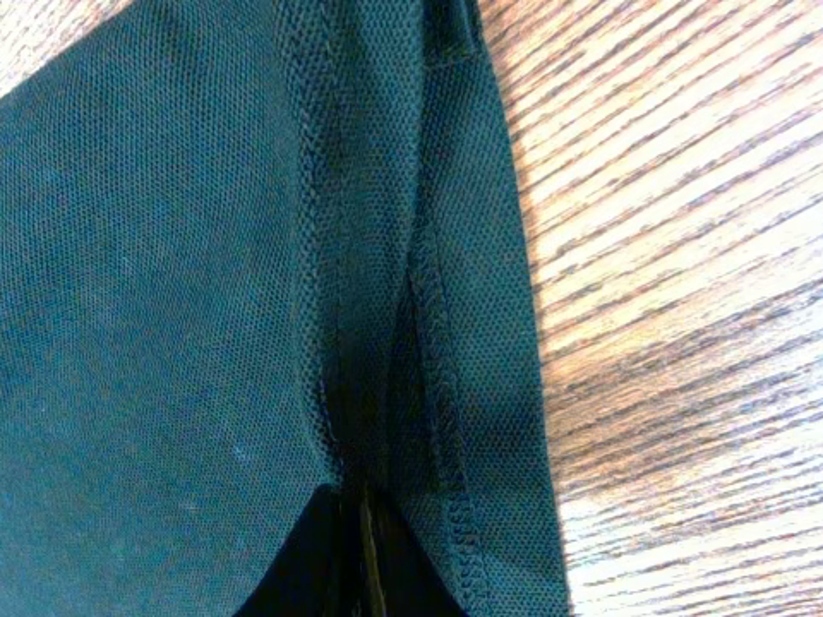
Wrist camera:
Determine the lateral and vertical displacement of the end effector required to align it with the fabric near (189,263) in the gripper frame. Left: 3.2 cm, then up: 3.3 cm
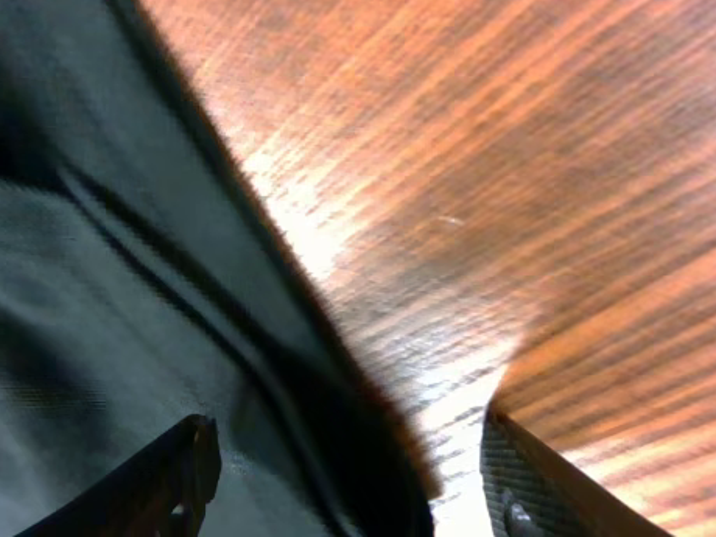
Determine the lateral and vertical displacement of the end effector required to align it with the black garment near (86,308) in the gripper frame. Left: 5.7 cm, then up: 1.5 cm
